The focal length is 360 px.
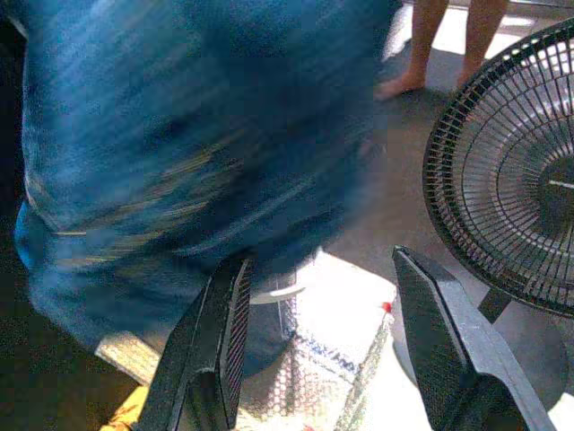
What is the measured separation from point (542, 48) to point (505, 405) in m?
0.405

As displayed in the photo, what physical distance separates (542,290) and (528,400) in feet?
1.511

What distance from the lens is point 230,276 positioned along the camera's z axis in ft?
0.293

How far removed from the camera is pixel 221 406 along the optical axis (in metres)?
0.073

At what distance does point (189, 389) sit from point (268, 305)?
38.3 cm

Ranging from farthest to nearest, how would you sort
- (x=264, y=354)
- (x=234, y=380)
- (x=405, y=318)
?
1. (x=264, y=354)
2. (x=405, y=318)
3. (x=234, y=380)

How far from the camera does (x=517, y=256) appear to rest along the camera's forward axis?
0.437 m

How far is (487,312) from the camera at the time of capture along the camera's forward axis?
62.8cm

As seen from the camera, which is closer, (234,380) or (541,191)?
(234,380)

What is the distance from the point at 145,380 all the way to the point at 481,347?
21.59 inches

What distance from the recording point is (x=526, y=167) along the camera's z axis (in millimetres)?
394

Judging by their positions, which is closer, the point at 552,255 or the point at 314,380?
the point at 552,255

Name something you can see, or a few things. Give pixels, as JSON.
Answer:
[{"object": "jeans", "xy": [178, 162]}]

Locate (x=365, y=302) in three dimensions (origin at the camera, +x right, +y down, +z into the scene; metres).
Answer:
(0.123, 0.144, 0.577)

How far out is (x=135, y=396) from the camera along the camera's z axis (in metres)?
0.698

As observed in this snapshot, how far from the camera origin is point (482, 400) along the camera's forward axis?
68mm

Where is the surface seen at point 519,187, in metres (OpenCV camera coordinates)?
(0.258, -0.026, 0.405)

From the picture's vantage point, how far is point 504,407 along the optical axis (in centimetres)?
6.4
